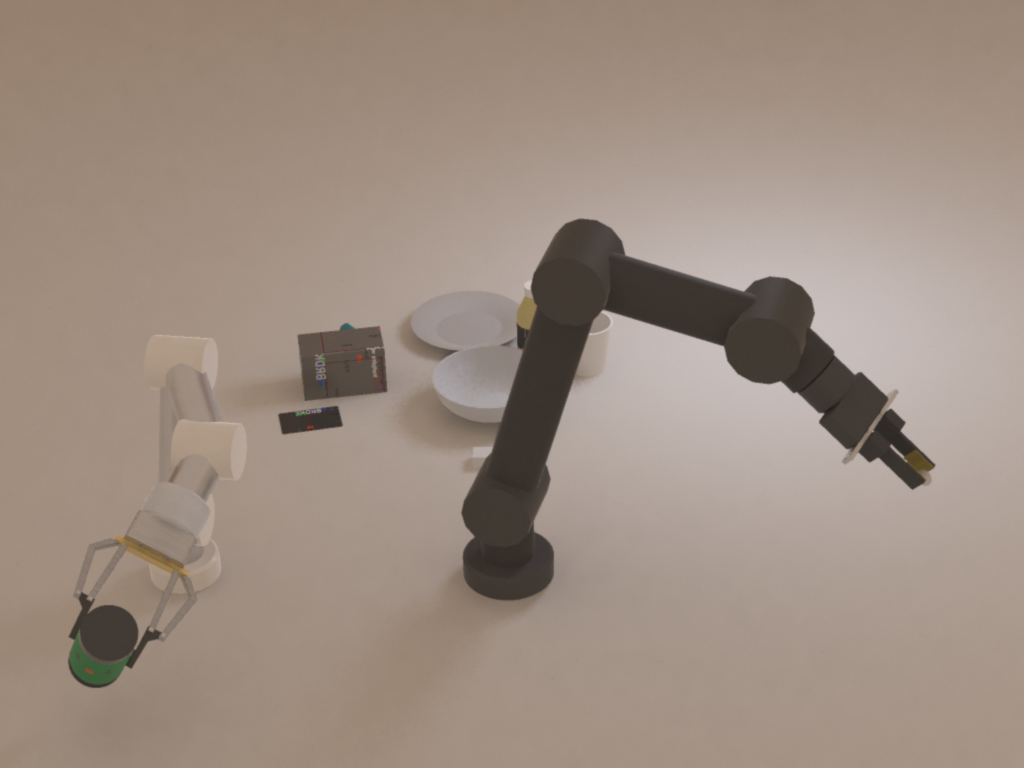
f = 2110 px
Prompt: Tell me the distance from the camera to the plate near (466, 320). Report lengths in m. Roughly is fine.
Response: 3.2

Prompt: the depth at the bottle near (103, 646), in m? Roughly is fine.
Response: 2.3

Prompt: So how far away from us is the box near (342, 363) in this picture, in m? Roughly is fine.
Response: 3.0

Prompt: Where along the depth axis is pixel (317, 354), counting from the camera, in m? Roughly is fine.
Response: 3.0

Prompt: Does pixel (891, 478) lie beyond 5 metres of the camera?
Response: No.

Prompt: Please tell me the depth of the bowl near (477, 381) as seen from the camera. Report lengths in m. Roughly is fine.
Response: 3.0

